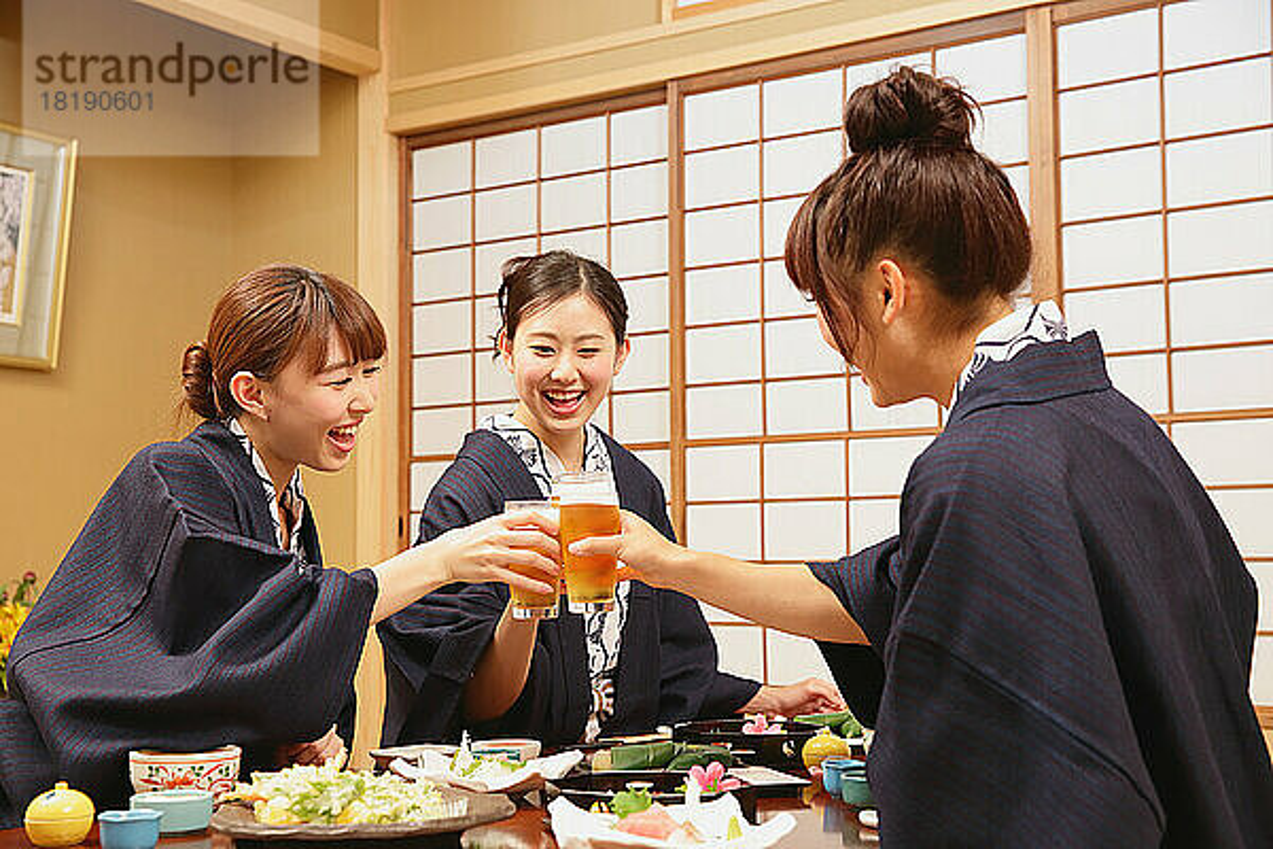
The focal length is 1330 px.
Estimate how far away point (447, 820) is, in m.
1.403
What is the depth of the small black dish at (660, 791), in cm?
159.9
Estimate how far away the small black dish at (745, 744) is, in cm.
199.0
